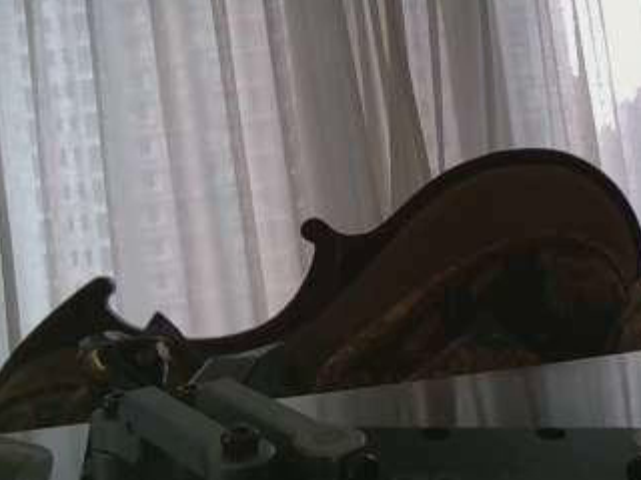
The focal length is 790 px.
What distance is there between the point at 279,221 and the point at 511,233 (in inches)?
38.28

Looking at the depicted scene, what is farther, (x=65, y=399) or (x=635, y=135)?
(x=635, y=135)

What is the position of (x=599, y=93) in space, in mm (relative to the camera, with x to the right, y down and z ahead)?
(913, -481, 2437)

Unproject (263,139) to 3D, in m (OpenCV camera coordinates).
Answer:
(-0.177, -0.329, 2.562)

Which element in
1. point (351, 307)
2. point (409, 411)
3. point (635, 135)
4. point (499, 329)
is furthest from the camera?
point (635, 135)

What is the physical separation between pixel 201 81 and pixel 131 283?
0.687 meters

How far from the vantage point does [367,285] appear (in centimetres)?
190.5

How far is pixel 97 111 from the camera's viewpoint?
2625 millimetres

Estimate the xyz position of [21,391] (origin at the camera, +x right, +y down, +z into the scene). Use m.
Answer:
(-0.640, 0.324, 1.834)

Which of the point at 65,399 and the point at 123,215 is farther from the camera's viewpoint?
the point at 123,215

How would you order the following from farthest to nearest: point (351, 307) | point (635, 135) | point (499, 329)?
1. point (635, 135)
2. point (351, 307)
3. point (499, 329)

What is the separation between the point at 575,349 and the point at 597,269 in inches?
7.35

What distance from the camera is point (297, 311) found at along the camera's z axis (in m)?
1.962

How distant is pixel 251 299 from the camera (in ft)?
8.470

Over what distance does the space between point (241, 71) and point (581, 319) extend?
1.458 metres

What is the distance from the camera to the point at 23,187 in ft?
8.736

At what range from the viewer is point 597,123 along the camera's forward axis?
2.443 m

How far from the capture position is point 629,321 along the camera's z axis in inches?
60.18

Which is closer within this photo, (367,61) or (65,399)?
(65,399)

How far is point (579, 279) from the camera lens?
5.240 ft

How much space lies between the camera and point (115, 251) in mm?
2633

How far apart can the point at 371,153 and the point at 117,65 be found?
2.862ft

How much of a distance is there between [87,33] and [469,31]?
124.5cm
